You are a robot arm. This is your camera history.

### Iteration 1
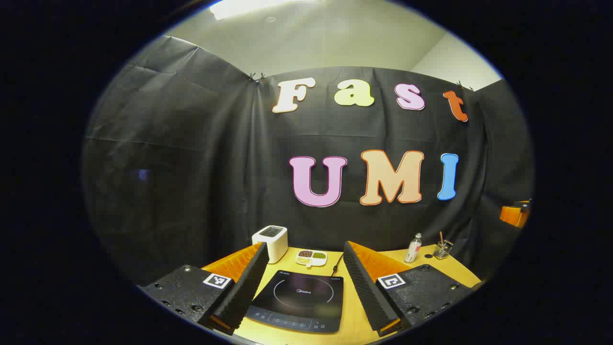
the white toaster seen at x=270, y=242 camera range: 0.601 metres
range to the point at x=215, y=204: 0.757 metres

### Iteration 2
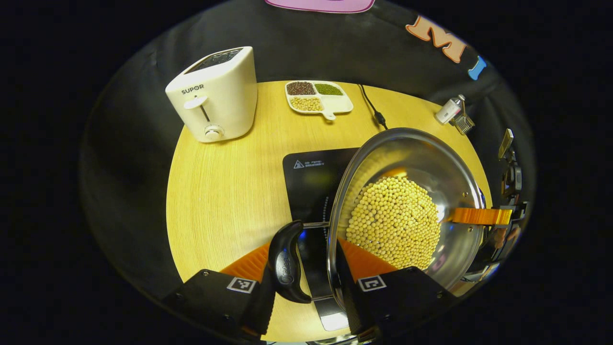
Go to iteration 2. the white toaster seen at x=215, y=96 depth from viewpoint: 0.154 metres
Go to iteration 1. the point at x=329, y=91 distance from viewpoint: 0.870 metres

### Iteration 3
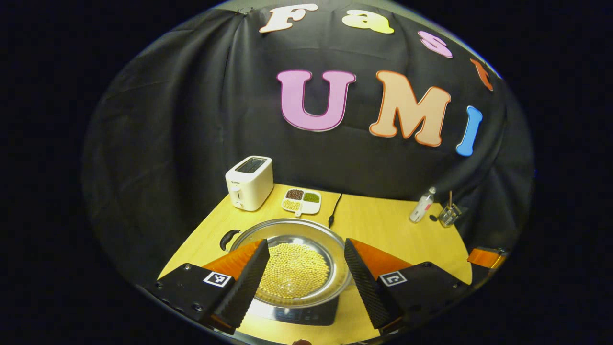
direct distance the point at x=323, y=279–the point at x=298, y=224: 0.176 metres
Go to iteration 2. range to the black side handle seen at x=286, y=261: 0.091 metres
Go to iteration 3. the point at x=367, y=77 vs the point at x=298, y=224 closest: The point at x=298, y=224
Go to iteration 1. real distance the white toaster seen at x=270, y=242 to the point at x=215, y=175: 0.521 metres
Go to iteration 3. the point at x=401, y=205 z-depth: 0.674 metres
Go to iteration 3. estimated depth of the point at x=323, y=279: 0.292 metres
